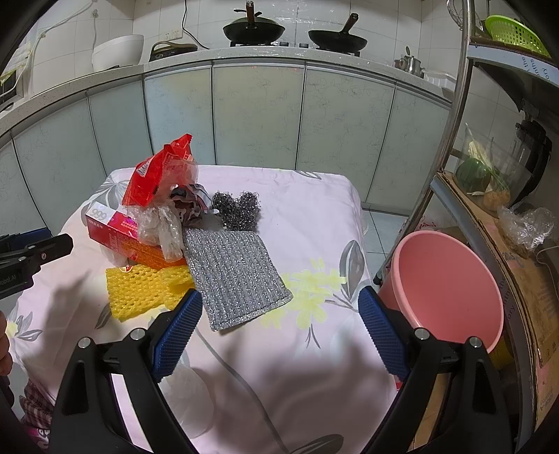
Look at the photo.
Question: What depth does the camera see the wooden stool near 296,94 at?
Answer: not in this picture

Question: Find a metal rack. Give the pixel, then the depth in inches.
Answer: 450,139, 15.1 in

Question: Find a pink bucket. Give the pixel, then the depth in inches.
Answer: 444,290, 12.2 in

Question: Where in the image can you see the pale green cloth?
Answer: not visible

